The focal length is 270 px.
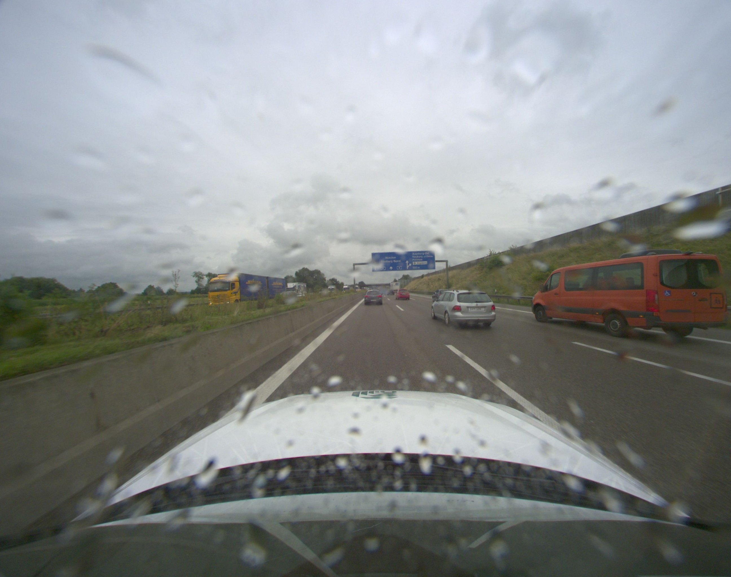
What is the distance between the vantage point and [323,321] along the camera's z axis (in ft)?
40.4

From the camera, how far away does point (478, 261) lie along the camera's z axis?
67.3 meters

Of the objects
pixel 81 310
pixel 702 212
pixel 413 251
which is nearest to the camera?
pixel 81 310

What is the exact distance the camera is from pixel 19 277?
10.9ft

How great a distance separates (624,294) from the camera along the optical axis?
794 centimetres

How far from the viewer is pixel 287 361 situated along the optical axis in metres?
5.78

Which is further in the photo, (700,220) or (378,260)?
(378,260)

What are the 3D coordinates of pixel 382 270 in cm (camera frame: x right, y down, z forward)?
(263, -359, 6109)

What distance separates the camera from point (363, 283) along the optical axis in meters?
61.5

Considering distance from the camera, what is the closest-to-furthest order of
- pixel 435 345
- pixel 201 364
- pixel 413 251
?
1. pixel 201 364
2. pixel 435 345
3. pixel 413 251

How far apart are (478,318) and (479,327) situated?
5.23 ft

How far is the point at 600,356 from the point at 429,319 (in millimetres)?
7828

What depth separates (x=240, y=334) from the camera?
5.02 meters

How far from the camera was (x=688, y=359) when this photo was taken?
18.5 feet

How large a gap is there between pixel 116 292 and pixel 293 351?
11.8ft

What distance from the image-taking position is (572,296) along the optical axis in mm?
9889

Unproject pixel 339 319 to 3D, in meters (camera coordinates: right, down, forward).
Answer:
(-1.62, 1.63, 14.06)

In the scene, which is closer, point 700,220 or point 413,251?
point 700,220

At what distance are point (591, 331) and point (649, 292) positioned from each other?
2.33 metres

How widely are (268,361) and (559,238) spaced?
42.8 meters

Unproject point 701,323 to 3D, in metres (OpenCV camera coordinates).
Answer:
(7.48, 0.81, 6.18)

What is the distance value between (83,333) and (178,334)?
195 centimetres
